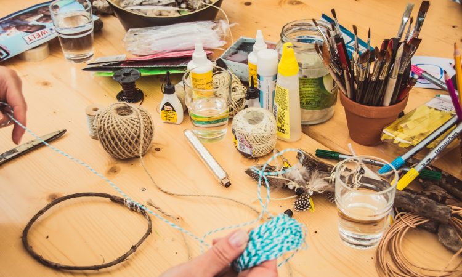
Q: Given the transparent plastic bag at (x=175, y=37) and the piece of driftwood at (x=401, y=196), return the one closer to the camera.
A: the piece of driftwood
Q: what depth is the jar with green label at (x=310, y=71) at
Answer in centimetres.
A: 97.2 cm
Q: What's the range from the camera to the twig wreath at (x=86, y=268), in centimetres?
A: 81.8 cm
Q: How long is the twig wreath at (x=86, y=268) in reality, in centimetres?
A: 15.8 cm
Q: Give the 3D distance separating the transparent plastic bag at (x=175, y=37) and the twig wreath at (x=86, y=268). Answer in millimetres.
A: 467 mm
